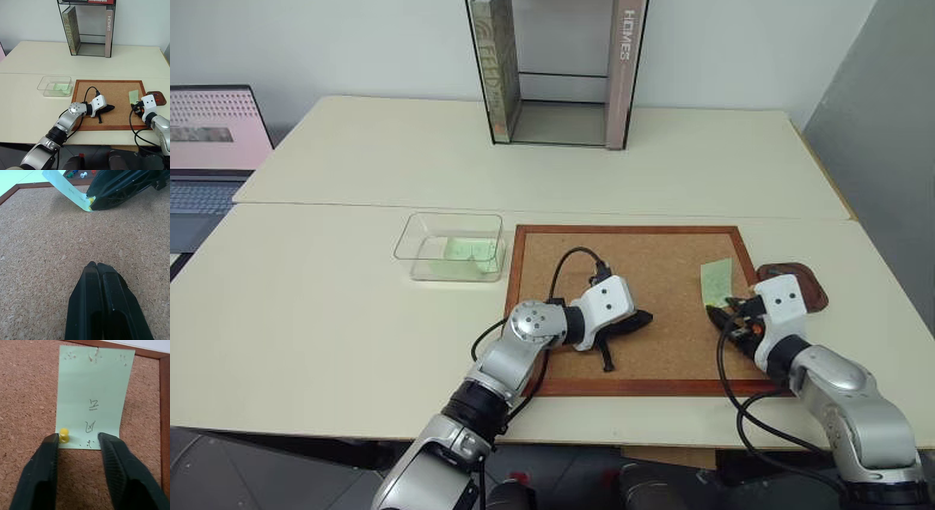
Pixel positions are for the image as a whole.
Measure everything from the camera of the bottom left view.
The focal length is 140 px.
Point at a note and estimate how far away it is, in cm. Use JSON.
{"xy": [93, 393], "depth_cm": 9.7}
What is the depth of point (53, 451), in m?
0.075
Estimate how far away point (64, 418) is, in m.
0.108
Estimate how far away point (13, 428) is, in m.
0.112
